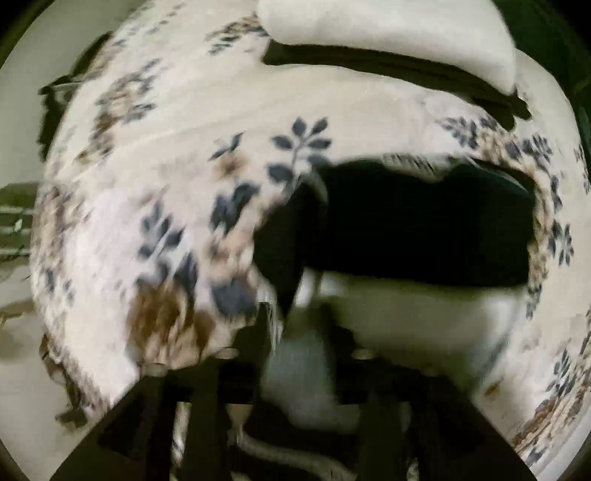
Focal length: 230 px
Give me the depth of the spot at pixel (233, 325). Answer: 197mm
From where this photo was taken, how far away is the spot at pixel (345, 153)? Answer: 182mm
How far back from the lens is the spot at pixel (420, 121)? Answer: 171mm
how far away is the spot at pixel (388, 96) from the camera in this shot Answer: 176mm
